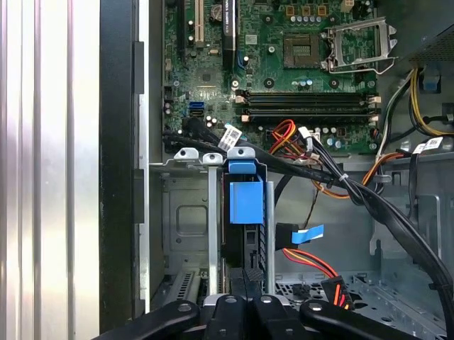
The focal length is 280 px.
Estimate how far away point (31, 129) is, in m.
0.333
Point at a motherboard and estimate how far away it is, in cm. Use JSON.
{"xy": [245, 61], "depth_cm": 31.2}
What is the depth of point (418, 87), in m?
0.333
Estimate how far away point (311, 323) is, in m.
0.103
